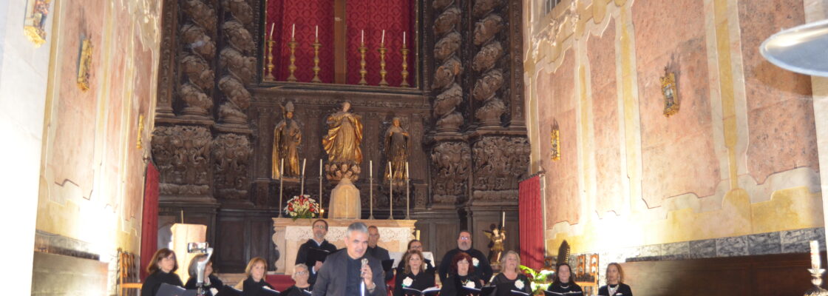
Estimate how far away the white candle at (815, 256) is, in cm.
754.7
